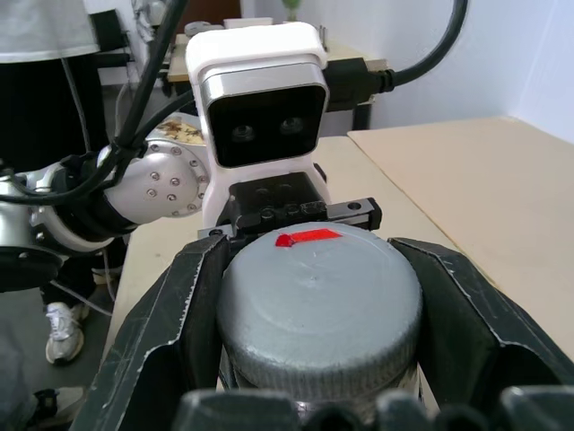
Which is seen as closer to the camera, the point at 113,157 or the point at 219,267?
the point at 219,267

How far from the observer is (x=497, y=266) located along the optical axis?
385 mm

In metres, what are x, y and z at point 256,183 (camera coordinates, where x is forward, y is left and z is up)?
(0.149, 0.011, 0.013)

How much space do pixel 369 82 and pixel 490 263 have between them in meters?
0.335

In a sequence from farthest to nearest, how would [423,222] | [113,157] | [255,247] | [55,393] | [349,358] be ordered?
[55,393] > [423,222] > [113,157] > [255,247] > [349,358]

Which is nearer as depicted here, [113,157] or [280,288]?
[280,288]

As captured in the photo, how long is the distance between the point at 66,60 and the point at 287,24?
0.971 metres

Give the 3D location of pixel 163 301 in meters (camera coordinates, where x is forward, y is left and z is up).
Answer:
(0.066, 0.022, -0.016)

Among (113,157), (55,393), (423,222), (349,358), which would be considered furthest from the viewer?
(55,393)

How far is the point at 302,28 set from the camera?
11.9 centimetres

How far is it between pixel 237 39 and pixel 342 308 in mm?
91

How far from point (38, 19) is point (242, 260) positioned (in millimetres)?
1012

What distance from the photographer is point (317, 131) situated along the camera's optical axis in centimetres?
13.5

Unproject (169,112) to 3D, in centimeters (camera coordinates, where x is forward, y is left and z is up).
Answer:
(15.4, 4.9, 4.5)

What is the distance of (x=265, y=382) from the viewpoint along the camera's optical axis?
69 mm

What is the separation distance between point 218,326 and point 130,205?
0.555 ft

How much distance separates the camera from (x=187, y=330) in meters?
0.061

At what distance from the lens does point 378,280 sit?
3.16 inches

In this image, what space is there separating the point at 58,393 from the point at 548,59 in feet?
4.400

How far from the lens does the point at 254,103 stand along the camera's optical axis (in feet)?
0.379

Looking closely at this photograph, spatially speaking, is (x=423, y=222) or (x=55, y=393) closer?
(x=423, y=222)

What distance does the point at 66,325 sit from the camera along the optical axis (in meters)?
1.090

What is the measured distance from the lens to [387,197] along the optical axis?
0.509 meters
